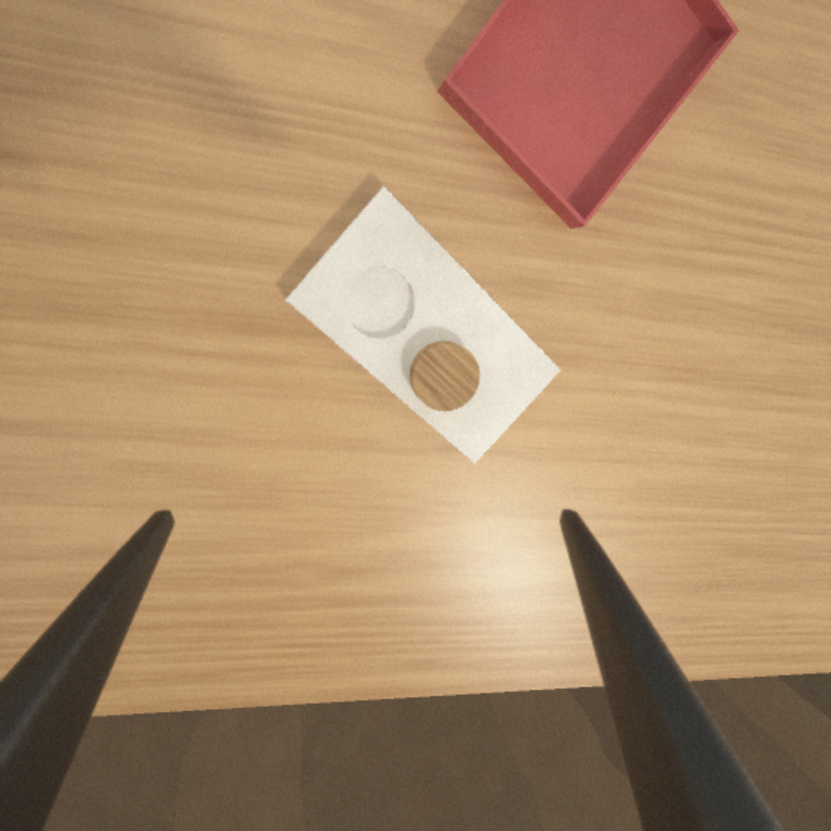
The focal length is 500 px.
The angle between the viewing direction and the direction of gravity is 19°.
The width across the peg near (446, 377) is 30mm.
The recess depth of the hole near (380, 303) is 4mm.
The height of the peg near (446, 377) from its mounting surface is 8mm.
